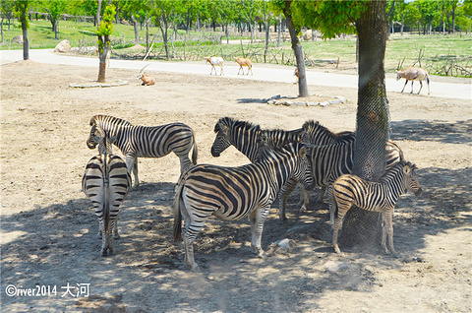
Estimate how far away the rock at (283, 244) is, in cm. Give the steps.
Edge pixels: (275, 242), (289, 242)
Actual span ≈ 23.2 cm
Apparent span = 289 − 275 = 14 px
Focal length ≈ 490 px
Distance from the camera = focal length × actual span / apparent span = 490 × 23.2 / 14 = 812.0 cm
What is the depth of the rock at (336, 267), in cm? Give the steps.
Edge pixels: (324, 266), (349, 266)
Actual span ≈ 37.1 cm
Apparent span = 349 − 324 = 25 px
Distance from the camera = focal length × actual span / apparent span = 490 × 37.1 / 25 = 727.2 cm
